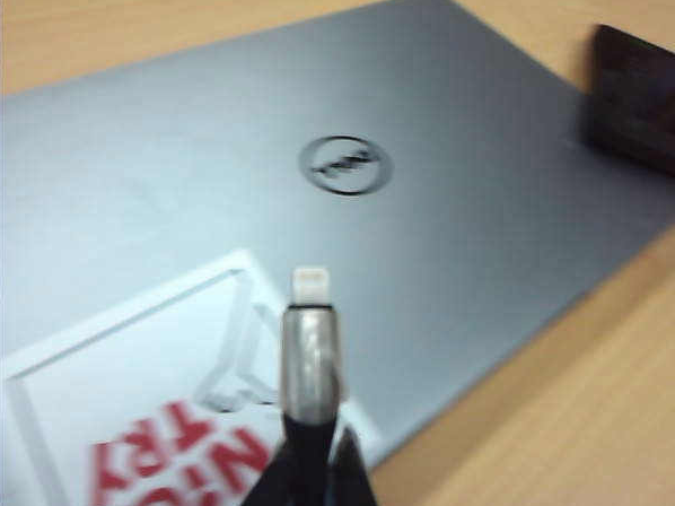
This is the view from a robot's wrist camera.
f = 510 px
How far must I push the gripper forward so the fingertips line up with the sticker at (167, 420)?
47mm
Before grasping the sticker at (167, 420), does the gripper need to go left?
yes
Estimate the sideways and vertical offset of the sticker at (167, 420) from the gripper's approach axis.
left 53mm and down 46mm
